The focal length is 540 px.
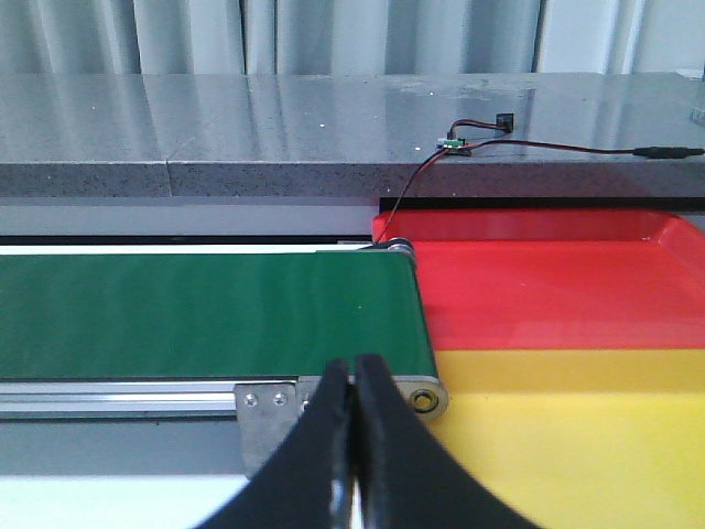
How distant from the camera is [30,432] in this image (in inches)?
13.43

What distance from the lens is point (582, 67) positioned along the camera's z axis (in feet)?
3.68

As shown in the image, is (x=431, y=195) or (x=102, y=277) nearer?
(x=102, y=277)

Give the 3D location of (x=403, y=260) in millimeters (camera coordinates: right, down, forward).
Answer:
(42, 7, 414)

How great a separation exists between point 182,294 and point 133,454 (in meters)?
0.10

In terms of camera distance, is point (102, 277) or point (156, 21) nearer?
point (102, 277)

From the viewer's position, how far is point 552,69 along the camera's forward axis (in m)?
1.13

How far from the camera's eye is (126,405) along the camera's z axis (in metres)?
0.29

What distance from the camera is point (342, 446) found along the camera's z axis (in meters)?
0.08

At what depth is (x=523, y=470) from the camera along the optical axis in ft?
1.04

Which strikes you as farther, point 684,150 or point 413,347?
point 684,150

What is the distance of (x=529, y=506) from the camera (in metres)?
0.30

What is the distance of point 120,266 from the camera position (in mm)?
411

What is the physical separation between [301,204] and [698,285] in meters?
0.39

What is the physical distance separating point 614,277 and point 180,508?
16.79 inches

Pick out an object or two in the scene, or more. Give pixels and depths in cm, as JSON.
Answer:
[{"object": "red tray", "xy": [551, 292], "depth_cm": 49.9}, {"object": "wired small board", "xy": [454, 141], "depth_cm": 59.3}, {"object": "belt", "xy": [209, 314], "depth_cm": 35.0}, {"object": "yellow tray", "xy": [573, 430], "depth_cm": 34.5}]

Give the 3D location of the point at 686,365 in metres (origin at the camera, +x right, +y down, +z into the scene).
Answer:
(0.230, 0.077, 0.372)

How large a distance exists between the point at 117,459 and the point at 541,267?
1.340ft
